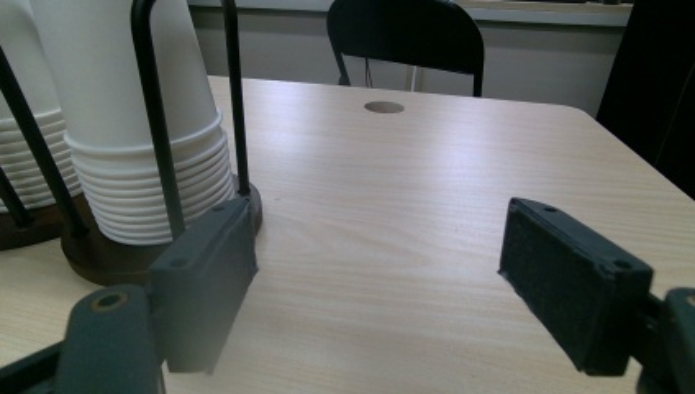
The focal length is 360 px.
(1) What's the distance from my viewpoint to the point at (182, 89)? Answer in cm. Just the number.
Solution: 16.5
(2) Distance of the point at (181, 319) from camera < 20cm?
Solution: yes
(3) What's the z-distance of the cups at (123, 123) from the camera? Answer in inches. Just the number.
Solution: 6.1
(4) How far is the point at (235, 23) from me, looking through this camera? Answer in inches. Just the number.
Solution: 7.3
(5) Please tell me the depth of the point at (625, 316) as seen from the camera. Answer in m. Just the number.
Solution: 0.065
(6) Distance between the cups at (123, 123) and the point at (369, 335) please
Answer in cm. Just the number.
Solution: 14.3
